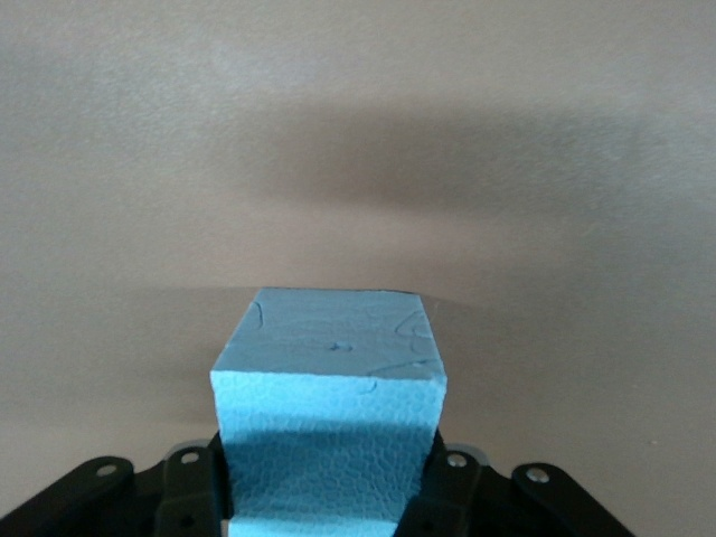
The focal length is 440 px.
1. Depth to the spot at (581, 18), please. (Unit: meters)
The depth is 0.129 m.
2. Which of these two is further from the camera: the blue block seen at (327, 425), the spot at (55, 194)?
The spot at (55, 194) is deeper.
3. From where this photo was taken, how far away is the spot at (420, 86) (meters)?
The depth is 0.134 m.
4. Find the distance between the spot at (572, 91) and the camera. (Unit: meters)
Approximately 0.135 m.
